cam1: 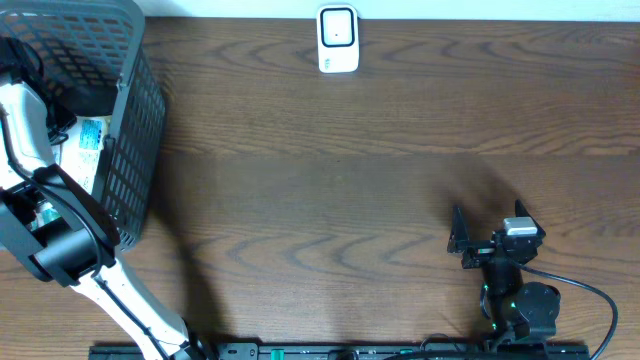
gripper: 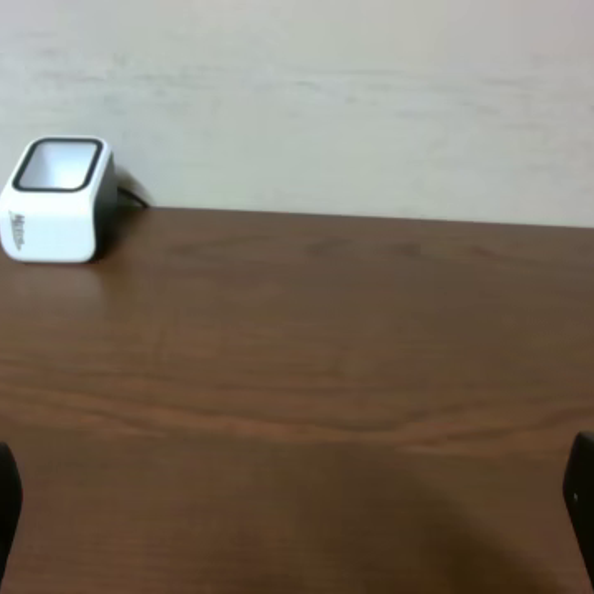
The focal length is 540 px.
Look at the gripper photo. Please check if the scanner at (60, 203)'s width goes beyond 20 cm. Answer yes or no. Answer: no
